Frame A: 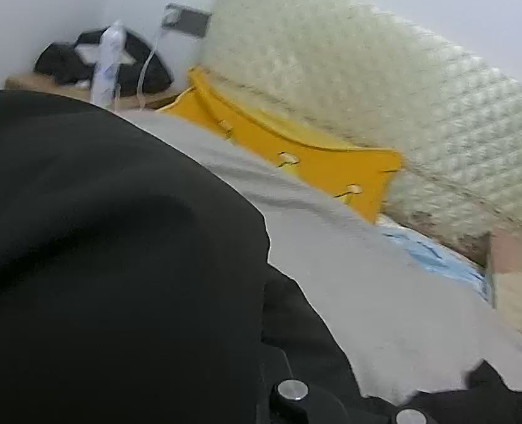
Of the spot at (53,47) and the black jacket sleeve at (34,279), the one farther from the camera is the spot at (53,47).
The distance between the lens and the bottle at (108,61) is 85 centimeters.
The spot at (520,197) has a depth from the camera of 94 centimeters.
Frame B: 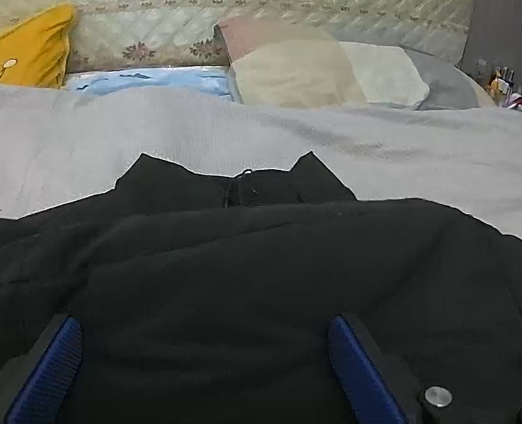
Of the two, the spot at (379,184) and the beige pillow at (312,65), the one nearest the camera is the spot at (379,184).
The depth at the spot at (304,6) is 86 centimeters.
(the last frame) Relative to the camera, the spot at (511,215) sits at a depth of 46 centimeters.
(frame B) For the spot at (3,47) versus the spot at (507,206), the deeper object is the spot at (3,47).
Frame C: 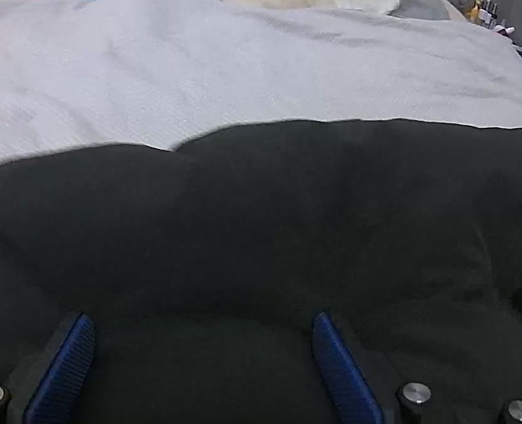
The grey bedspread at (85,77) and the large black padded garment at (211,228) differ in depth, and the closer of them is the large black padded garment.
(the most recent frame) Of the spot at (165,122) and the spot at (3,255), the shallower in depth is the spot at (3,255).
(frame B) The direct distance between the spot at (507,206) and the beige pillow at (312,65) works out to 44 centimeters.
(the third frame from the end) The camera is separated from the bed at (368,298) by 61 centimeters.
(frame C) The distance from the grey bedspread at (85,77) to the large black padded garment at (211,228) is 37 centimeters.
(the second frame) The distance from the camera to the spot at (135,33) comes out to 82 centimeters.
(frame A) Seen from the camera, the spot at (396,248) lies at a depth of 76 centimeters.
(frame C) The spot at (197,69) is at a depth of 46 centimeters.
